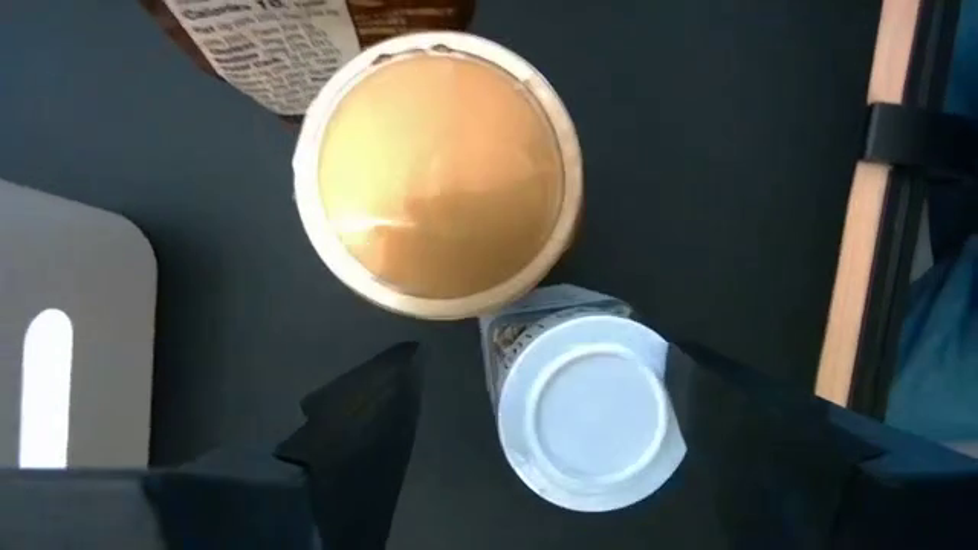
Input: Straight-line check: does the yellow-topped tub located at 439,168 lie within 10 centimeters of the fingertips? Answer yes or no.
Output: Yes
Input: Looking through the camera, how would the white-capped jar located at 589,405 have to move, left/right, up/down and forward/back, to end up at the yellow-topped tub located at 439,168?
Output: 3.1 centimeters to the left, then 5.0 centimeters up, then 0.3 centimeters back
